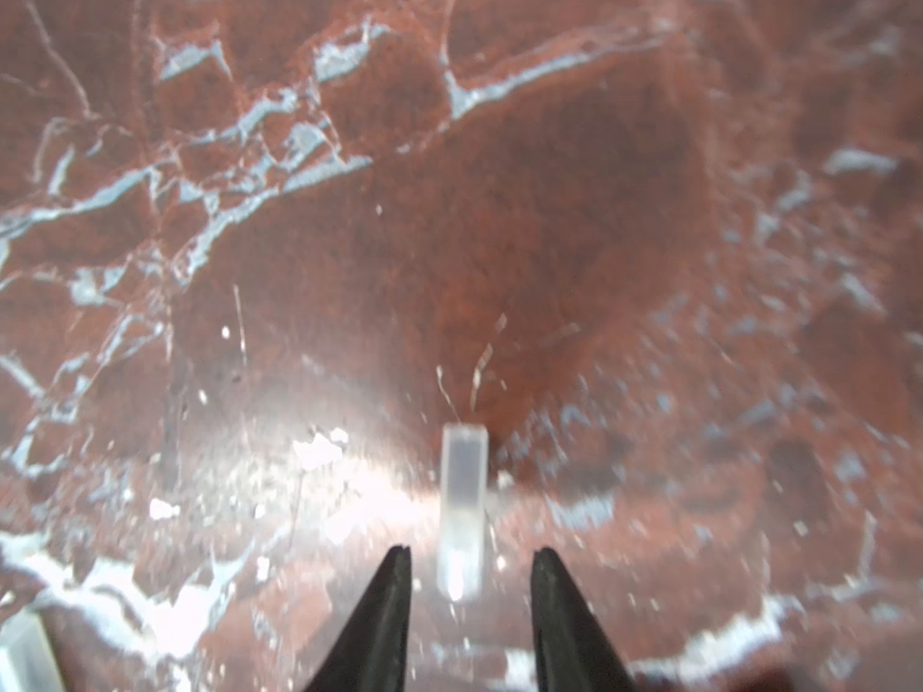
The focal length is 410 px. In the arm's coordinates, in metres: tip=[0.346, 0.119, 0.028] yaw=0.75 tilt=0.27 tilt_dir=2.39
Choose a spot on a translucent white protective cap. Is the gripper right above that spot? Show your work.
Translucent white protective cap: pixel (463, 439)
Where the gripper would land: (471, 526)
Error right in the image ≈ -0.001 m
Error up in the image ≈ 0.022 m
Image right, in the arm's axes = (cos(yaw), sin(yaw)) = (cos(0.75), sin(0.75)) = (0.732, 0.682)
Image up, in the arm's axes = (-sin(yaw), cos(yaw)) = (-0.682, 0.732)
Move = error right × image right + error up × image up = -0.001 × (0.732, 0.682) + 0.022 × (-0.682, 0.732) = (-0.016, 0.015) m
New position = tip + move = (0.346, 0.119) + (-0.016, 0.015) = (0.330, 0.134) m
Length of the move = √((-0.016)² + 0.015²) = 0.022 m
Lined up (within 0.02 m)? 0.022 ≥ 0.02, so no
